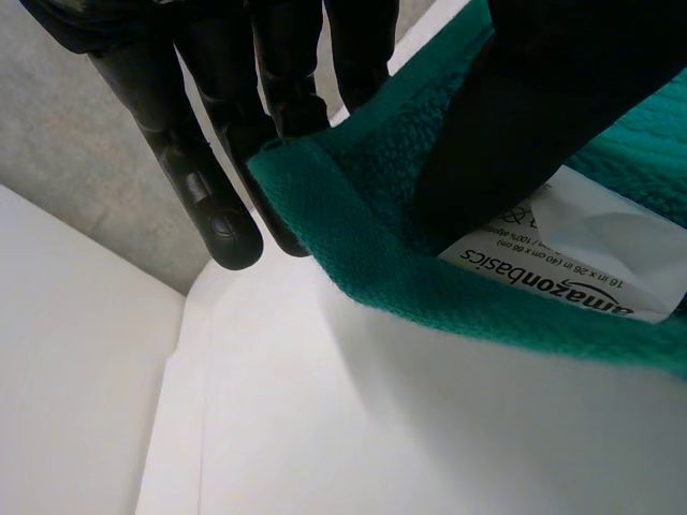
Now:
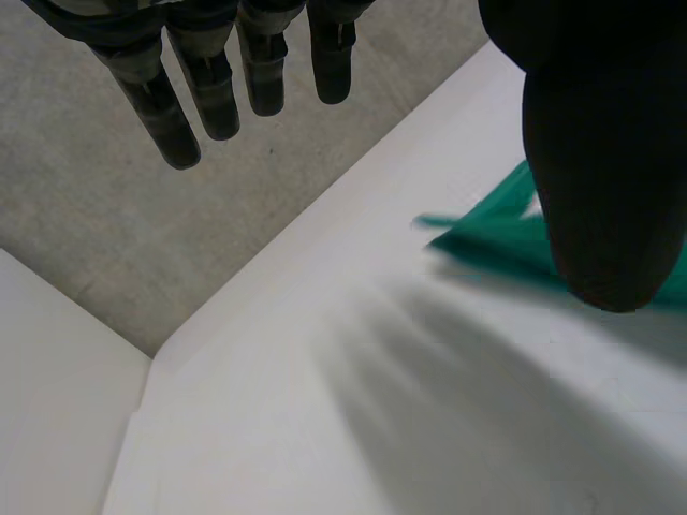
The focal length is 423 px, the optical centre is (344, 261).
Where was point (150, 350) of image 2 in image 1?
[182, 286]
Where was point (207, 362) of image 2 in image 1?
[247, 292]
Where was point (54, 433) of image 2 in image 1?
[74, 387]
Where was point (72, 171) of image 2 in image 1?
[55, 75]
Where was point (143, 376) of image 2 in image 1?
[178, 313]
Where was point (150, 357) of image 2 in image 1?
[184, 295]
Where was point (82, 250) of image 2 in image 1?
[86, 176]
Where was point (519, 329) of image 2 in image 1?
out of view
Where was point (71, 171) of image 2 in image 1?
[54, 75]
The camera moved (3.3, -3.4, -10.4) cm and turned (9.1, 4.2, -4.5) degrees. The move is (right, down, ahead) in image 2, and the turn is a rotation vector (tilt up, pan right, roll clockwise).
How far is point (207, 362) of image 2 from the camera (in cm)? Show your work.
Match in image 1: (247, 292)
Lens distortion: small
With the camera's turn undone = (247, 292) rotated by (-9.1, -4.2, 4.5) degrees = (206, 353)
Shift in y = 353 - 362 = -9 px, too small to triangulate
Depth ≈ 46.9 cm
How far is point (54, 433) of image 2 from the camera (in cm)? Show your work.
Match in image 1: (74, 387)
Lens distortion: small
With the camera's turn undone = (74, 387) rotated by (-9.1, -4.2, 4.5) degrees = (-4, 448)
Shift in x = -4 - 54 = -58 px
Pixels from centre = -4 - 344 = -348 px
Depth = (focal length × move right - pixels from centre × move ahead) / shift = (423 × 3.3 - (-348) × (-10.4)) / (-58) = (1395.9 - 3619.2) / (-58) = -2223.3 / (-58) = 38.3 cm
